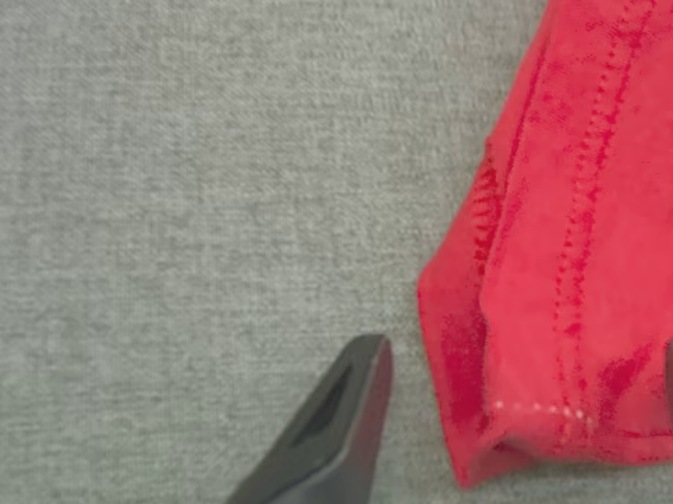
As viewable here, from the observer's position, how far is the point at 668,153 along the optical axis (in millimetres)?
114

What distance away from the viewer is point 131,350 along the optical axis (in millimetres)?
119

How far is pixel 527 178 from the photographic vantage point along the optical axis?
0.111 meters

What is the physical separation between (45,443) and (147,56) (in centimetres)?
7.1

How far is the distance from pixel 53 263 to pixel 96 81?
3.5cm

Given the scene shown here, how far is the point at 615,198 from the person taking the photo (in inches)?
4.37

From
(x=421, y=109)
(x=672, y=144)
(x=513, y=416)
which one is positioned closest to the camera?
(x=513, y=416)

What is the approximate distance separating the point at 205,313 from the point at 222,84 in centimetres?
4.5

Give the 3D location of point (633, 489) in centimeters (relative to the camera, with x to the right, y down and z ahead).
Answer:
(5.1, 4.2, 10.8)

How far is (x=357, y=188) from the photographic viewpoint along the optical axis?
5.06 inches

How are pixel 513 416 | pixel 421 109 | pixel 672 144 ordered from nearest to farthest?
pixel 513 416
pixel 672 144
pixel 421 109

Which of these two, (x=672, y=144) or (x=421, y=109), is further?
(x=421, y=109)

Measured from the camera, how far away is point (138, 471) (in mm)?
113

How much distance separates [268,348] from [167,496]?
27 millimetres

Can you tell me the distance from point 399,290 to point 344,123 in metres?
0.035

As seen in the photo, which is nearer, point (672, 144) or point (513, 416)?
point (513, 416)

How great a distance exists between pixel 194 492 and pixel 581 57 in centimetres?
9.8

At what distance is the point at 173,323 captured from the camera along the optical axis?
0.121 metres

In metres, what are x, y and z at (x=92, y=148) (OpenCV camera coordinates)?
(-0.041, -0.018, 0.133)

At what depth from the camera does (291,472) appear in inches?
3.15

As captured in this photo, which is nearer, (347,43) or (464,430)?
(464,430)

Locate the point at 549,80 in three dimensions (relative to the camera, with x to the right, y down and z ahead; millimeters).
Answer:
(37, -31, 116)

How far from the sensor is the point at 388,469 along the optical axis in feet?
0.364
